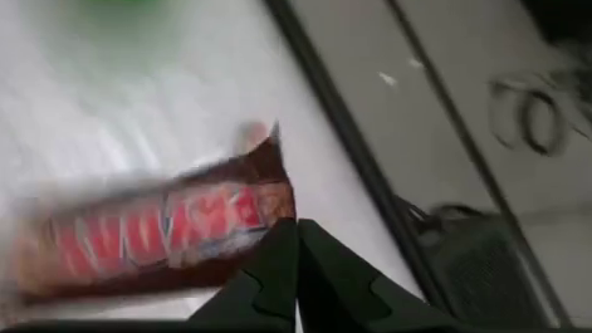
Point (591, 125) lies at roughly 2397 millimetres from the camera.
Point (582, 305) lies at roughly 2079 millimetres from the camera.
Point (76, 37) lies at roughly 353 millimetres from the camera.
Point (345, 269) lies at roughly 76 millimetres from the camera.
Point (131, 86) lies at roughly 368 millimetres from the camera.
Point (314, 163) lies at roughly 442 millimetres from the camera.
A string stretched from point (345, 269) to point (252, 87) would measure 368 millimetres.
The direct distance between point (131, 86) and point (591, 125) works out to 2699 millimetres.
